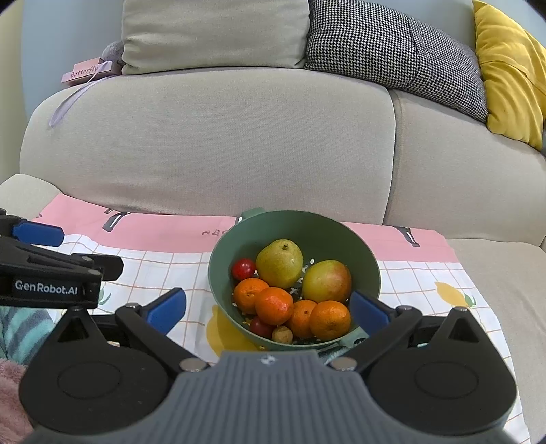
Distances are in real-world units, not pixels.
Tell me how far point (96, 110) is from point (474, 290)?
79.4cm

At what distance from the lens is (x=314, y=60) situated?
0.43m

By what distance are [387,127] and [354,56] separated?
161 millimetres

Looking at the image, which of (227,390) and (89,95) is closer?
(227,390)

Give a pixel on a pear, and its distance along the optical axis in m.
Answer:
[279, 263], 0.297 m

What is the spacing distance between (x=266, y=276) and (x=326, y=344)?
0.416 ft

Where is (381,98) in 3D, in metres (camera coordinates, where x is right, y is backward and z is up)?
(0.209, -0.418, 0.260)

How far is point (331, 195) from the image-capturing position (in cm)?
45.5

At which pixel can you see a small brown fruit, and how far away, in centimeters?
(282,335), 25.9 centimeters

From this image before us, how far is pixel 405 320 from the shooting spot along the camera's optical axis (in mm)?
77

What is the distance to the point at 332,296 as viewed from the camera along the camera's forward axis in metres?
0.28

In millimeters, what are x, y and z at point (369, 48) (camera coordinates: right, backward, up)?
(186, -379, 360)

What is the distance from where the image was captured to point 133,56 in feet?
1.27

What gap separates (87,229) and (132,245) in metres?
0.12

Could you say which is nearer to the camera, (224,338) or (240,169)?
(224,338)

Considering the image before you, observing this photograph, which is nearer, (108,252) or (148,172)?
(108,252)

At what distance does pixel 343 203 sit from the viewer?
46.1cm

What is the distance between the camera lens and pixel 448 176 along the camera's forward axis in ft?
1.43

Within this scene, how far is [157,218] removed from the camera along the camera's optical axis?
43.8cm

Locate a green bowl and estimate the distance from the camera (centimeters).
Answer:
(341,236), 31.9 centimeters

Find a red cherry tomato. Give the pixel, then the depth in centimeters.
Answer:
(243,269), 31.2 centimeters

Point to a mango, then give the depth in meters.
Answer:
[327, 281], 0.289 meters
